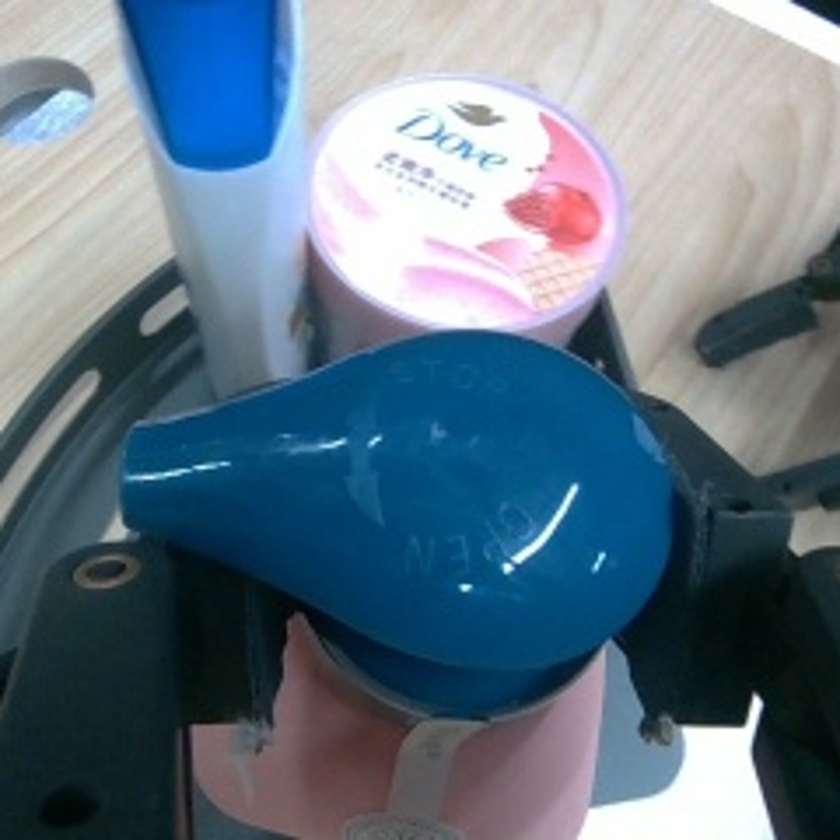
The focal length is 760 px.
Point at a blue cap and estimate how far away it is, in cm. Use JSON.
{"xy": [215, 159], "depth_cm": 14.5}
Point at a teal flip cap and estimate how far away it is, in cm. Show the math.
Location: (418, 509)
Edge pixels: (266, 386), (628, 619)
Size in the image = sqrt((628 - 266)^2 + (619 - 386)^2) = 431 px
True size: about 4.5 cm
Depth = focal length * true size / size in the image = 760 * 4.5 / 431 = 7.9 cm
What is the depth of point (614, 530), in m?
0.077
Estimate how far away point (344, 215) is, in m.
0.217
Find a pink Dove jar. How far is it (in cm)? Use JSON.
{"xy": [467, 211], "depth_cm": 22.0}
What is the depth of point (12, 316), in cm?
28.0
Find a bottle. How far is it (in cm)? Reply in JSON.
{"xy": [400, 771], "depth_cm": 10.2}
